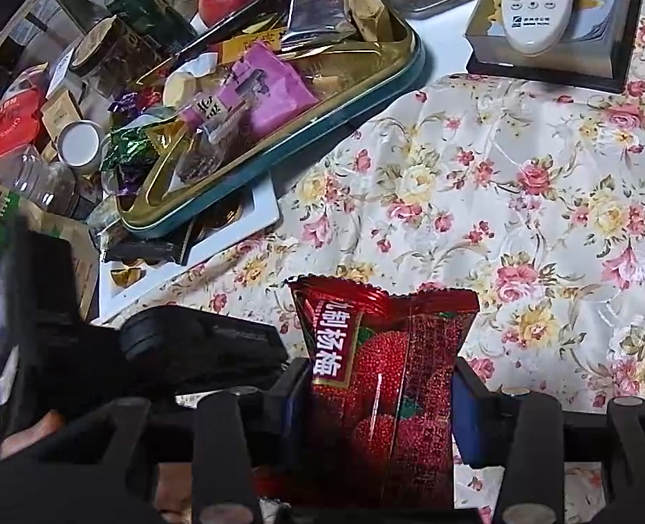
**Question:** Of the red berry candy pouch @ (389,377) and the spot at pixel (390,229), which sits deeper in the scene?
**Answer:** the spot at pixel (390,229)

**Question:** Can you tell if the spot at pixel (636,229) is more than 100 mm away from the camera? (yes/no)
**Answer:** yes

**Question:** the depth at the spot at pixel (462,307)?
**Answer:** approximately 133 mm

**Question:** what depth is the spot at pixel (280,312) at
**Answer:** approximately 382 mm

